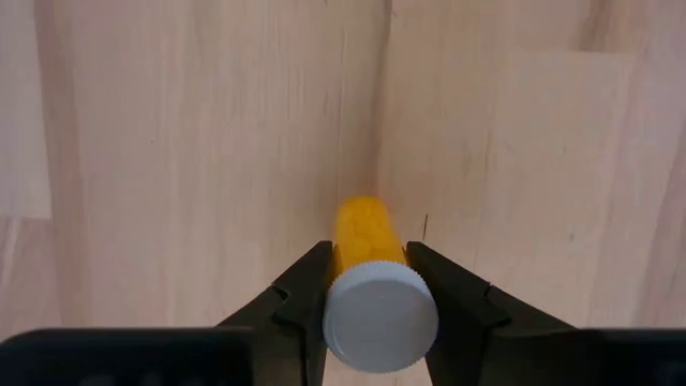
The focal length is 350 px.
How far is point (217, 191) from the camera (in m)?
0.145
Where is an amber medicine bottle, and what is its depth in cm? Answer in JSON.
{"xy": [359, 232], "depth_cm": 10.5}
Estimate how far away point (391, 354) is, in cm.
7.9
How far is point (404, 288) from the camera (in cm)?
7.5
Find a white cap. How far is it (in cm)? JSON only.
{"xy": [382, 320], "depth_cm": 7.7}
